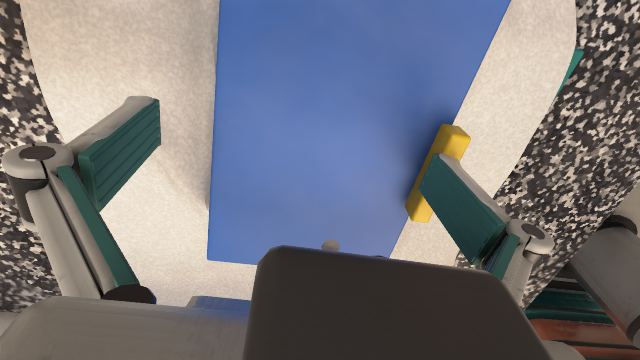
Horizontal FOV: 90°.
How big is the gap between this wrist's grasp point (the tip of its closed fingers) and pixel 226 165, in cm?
4.8

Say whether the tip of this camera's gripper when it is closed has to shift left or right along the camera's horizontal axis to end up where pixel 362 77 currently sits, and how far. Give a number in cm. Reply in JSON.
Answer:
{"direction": "right", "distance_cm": 3.0}

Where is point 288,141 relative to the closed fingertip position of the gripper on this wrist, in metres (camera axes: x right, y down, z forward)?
(-0.009, -0.004, 0.008)

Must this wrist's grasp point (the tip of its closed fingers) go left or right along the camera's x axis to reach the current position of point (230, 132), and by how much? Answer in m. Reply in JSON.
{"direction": "left", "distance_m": 0.040}

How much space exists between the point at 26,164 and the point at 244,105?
0.093 m

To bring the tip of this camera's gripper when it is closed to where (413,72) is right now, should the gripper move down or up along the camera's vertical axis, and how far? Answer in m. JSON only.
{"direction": "up", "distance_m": 0.037}

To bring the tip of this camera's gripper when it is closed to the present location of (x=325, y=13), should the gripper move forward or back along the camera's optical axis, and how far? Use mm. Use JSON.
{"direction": "back", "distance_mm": 26}

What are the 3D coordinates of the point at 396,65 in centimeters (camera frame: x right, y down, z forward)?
(3.8, -5.7, 16.1)

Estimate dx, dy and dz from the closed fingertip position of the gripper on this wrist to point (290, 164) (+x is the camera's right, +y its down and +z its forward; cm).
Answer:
(-0.9, 0.9, 1.6)

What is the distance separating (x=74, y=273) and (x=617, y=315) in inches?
36.02

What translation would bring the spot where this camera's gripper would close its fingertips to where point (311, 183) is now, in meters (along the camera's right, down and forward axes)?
(0.003, 0.020, 0.024)

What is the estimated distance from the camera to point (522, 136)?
0.829ft

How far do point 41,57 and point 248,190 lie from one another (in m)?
0.164

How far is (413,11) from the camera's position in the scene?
148 millimetres

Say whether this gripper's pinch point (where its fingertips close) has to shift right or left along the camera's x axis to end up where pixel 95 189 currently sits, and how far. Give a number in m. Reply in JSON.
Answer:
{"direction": "left", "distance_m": 0.070}

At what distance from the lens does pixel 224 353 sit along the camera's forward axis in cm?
4.6

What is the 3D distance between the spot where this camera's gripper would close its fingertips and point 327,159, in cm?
2.1

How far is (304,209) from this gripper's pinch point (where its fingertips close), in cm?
5.0

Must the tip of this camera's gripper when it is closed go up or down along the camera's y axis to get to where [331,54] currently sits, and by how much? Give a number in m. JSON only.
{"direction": "up", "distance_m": 0.043}

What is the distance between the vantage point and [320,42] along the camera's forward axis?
0.152m
